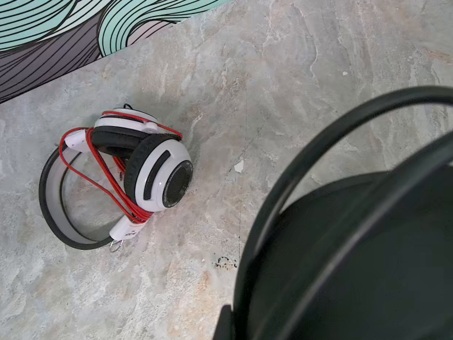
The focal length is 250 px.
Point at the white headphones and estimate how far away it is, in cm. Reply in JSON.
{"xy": [127, 135], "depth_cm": 31.6}
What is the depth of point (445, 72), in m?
0.429
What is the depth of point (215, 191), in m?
0.385
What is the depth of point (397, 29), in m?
0.461
